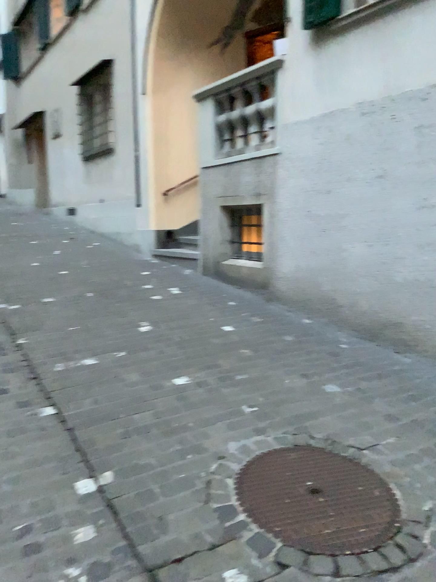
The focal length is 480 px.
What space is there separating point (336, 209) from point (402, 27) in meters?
1.50

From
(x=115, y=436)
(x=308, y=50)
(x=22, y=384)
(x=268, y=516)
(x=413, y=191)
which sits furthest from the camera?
(x=308, y=50)

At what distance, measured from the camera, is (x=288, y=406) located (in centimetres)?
294

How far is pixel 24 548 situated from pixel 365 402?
81.4 inches

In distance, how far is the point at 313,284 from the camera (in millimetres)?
4723

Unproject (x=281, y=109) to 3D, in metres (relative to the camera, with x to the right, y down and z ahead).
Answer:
(0.67, -1.81, 5.00)

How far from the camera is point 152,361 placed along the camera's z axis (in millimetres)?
3543

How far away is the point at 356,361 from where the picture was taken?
3668 millimetres

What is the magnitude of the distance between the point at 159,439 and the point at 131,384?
695mm

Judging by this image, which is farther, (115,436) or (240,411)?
(240,411)

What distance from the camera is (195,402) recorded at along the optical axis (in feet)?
9.69

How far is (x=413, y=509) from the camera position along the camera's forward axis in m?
2.08

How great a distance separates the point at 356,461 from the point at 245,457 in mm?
554

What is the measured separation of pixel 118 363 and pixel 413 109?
9.61 feet

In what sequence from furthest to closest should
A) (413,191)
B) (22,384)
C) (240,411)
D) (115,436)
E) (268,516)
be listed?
(413,191)
(22,384)
(240,411)
(115,436)
(268,516)

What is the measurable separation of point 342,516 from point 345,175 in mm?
3043

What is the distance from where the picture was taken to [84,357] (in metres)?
3.58

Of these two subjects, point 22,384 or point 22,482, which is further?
point 22,384

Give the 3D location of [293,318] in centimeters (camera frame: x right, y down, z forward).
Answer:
(73, 32, 464)

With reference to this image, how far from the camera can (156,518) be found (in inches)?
77.4

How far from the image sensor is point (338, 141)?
432cm

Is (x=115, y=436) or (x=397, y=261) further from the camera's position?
(x=397, y=261)

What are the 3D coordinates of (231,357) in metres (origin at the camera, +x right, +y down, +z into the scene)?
(0.11, 0.55, 3.67)
